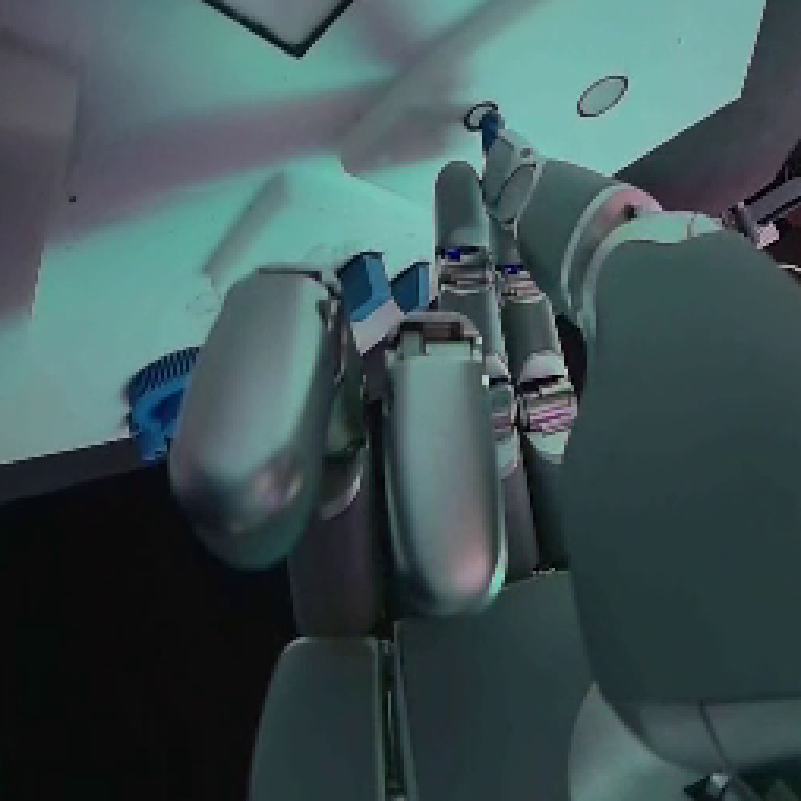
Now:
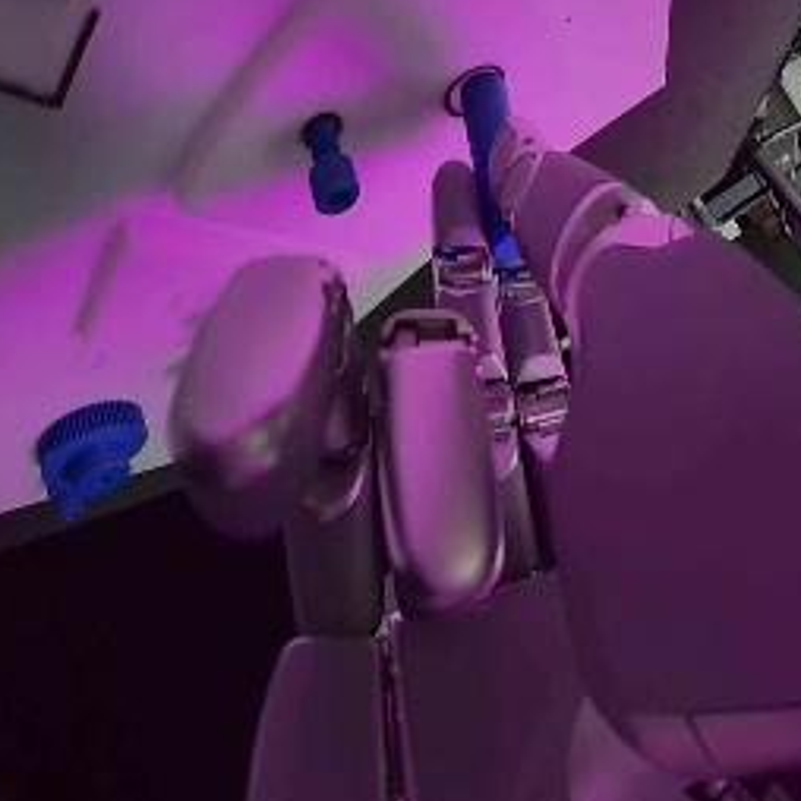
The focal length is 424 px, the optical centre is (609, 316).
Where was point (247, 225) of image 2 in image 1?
[394, 190]
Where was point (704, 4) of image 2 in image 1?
[784, 31]
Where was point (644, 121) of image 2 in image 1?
[718, 127]
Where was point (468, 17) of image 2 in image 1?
[613, 35]
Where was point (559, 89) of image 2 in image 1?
[661, 97]
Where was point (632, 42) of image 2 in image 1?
[723, 61]
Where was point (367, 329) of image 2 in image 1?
hidden
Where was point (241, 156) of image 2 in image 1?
[412, 128]
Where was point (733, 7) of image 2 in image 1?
out of view
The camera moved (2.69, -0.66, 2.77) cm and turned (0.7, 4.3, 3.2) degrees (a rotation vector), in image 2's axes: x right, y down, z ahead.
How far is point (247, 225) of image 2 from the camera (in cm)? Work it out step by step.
In image 1: (394, 190)
Lens distortion: too large to triangulate
Depth ≈ 10.7 cm
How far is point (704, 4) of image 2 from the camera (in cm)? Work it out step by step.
In image 1: (784, 31)
Lens distortion: too large to triangulate
Depth ≈ 18.2 cm
